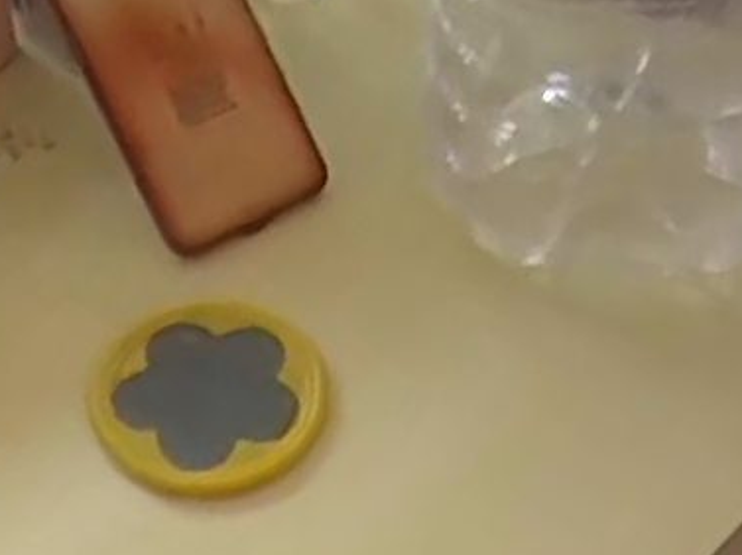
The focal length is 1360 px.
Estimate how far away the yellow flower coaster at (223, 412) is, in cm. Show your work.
Edges: (86, 399), (330, 399)
True size: about 8.9 cm
Size in pixels = 330 - 86 = 244 px
Depth = focal length * true size / size in pixels = 1360 * 8.9 / 244 = 49.6 cm
